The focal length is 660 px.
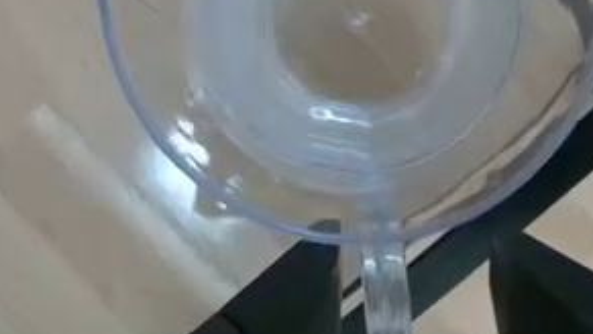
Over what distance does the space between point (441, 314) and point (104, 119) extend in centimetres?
21.3

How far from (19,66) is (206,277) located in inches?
3.00

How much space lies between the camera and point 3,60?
0.607 ft

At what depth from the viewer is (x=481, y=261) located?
0.474ft

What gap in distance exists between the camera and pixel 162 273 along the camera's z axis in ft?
0.624

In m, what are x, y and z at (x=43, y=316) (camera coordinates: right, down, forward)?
(-0.070, 0.042, 0.194)

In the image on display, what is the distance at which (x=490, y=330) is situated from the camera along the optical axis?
33.4cm

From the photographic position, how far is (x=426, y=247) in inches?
5.77

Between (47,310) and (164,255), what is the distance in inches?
1.43

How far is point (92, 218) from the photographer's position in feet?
0.622

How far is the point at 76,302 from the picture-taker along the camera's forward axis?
0.633ft

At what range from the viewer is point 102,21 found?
0.593 feet

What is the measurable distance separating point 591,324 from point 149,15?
13.8 cm

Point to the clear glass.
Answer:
(357, 21)

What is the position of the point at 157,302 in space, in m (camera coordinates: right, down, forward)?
(-0.038, 0.038, 0.191)
